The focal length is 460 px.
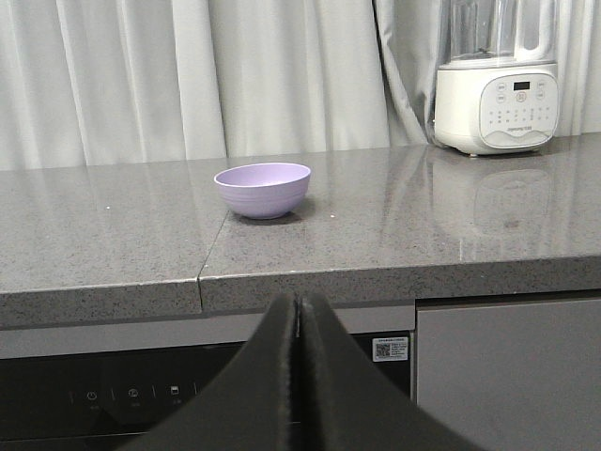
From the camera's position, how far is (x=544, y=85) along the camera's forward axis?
848 mm

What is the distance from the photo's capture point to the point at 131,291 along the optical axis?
483 millimetres

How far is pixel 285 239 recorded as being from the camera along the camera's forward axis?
1.869 feet

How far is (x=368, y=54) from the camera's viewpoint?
1.031 metres

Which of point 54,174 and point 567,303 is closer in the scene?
point 567,303

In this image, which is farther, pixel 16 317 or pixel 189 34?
pixel 189 34

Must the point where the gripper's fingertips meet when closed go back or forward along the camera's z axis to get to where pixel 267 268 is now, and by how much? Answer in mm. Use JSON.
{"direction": "forward", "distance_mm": 372}

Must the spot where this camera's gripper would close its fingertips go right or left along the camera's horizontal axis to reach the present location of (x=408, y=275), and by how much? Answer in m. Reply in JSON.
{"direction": "right", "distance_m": 0.112}

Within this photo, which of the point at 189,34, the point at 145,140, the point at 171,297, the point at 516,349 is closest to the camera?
the point at 171,297

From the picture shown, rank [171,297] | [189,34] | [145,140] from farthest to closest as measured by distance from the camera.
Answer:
[145,140], [189,34], [171,297]

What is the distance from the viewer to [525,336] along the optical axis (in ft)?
1.709

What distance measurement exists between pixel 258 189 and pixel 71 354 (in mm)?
283

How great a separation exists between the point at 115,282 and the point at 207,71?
0.665 meters

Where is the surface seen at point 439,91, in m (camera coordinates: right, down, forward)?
(0.291, -0.246, 0.972)

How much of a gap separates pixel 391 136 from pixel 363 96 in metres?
0.116

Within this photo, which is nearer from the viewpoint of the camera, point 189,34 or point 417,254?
point 417,254

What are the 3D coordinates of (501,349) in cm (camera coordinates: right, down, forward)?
(22.7, 15.6, 52.7)

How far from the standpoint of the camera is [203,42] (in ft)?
3.334

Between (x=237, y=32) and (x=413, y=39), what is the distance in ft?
1.305

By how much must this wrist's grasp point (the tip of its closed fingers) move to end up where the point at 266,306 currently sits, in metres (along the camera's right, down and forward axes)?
(-0.035, 0.072, 0.375)

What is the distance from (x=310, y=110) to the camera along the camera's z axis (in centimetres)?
107.7

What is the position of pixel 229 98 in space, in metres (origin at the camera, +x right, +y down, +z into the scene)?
(-0.159, -0.257, 1.072)

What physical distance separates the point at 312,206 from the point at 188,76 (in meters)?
0.528

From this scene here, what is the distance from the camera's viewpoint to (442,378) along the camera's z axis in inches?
21.24

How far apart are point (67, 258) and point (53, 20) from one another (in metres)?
0.698

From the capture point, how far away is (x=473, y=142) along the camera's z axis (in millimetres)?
891

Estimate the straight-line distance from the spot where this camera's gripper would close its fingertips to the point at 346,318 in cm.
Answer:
40.8
